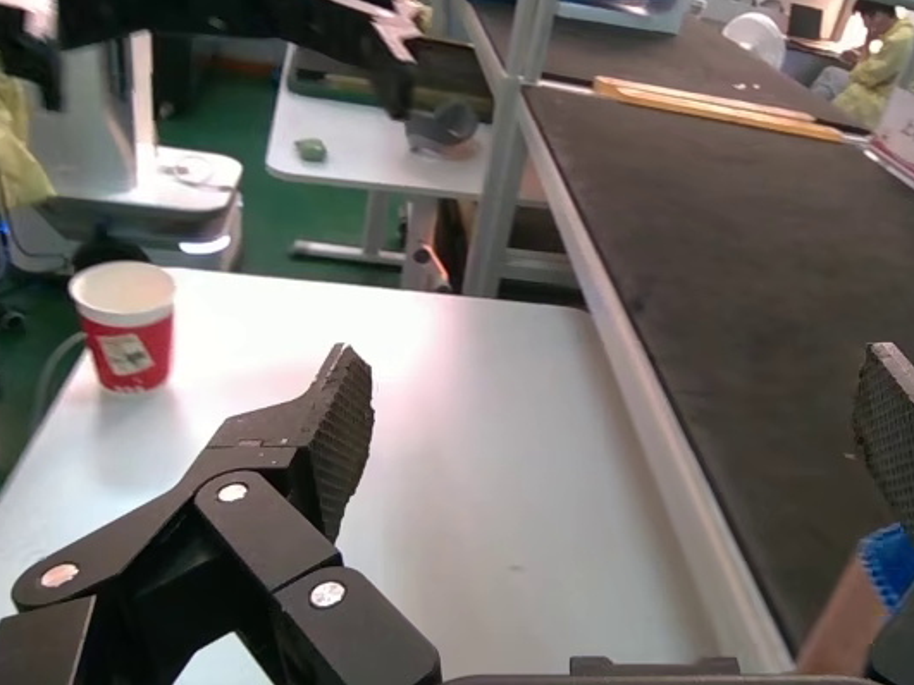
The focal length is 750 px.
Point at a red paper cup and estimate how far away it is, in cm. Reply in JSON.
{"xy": [124, 324], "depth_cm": 61.6}
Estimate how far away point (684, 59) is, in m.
1.441
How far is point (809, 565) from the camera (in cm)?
37.6
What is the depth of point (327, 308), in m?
0.846
